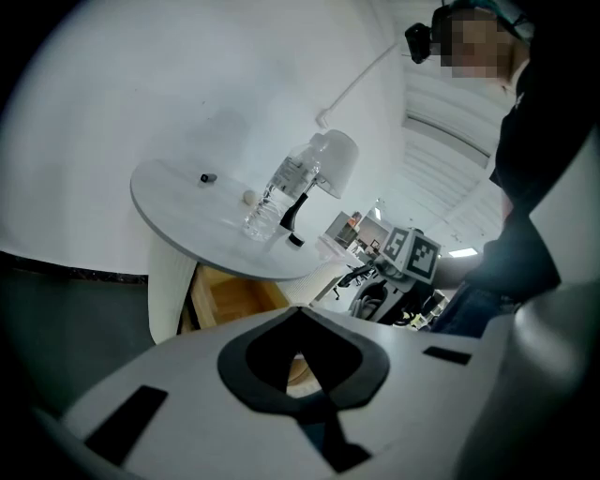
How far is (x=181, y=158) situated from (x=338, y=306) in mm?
2853

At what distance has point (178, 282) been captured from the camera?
25.8 centimetres

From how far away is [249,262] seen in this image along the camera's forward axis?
20.5 cm

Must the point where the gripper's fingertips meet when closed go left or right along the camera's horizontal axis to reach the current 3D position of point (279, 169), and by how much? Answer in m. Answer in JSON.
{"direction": "left", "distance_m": 0.042}

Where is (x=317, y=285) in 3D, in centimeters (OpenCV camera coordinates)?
(14.0, 34.5, 103.2)

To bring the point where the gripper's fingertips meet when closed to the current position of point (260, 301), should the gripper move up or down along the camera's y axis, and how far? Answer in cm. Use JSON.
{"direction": "down", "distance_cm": 15.3}

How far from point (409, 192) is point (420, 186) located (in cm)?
49.0

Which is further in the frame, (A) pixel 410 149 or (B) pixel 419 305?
(A) pixel 410 149

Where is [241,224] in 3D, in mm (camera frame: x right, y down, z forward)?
(-125, -34, 295)

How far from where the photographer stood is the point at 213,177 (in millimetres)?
388

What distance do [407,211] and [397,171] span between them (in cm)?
200.1

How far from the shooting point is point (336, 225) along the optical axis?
1.599 metres

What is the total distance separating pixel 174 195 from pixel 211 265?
17.5cm

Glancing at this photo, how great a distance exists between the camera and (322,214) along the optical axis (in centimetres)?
136.6

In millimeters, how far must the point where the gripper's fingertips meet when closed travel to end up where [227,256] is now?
131

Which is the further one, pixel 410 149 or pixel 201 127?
pixel 410 149

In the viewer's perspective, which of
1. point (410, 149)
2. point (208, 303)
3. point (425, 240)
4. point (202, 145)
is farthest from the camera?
point (410, 149)

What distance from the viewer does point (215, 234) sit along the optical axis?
20.3cm

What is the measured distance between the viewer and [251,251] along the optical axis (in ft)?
0.764

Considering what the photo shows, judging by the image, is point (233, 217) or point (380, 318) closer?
point (380, 318)

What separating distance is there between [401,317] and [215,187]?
54.9 cm

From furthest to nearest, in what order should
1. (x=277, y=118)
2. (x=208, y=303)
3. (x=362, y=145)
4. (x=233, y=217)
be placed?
(x=362, y=145) → (x=277, y=118) → (x=233, y=217) → (x=208, y=303)

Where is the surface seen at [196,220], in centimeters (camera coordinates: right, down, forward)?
(-16.4, -3.1, 19.6)

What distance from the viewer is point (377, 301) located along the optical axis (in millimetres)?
220

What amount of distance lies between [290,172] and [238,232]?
0.479ft

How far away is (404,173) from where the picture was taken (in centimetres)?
239.2

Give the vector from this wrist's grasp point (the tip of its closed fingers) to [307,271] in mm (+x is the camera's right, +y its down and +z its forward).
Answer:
(12, 17, 199)
